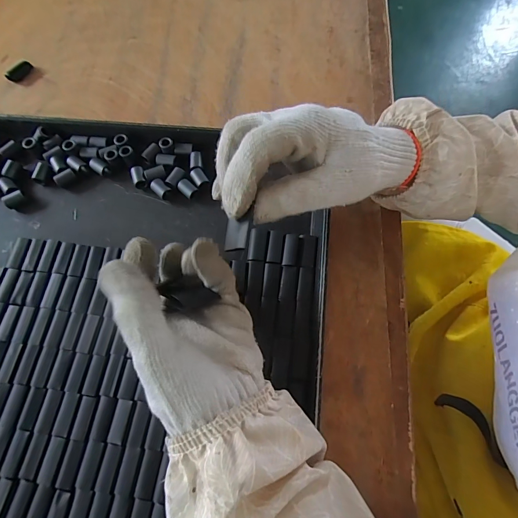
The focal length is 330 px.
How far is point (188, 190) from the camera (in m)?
0.329
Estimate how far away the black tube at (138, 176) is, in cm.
34.3
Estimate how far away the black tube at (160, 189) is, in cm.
33.6
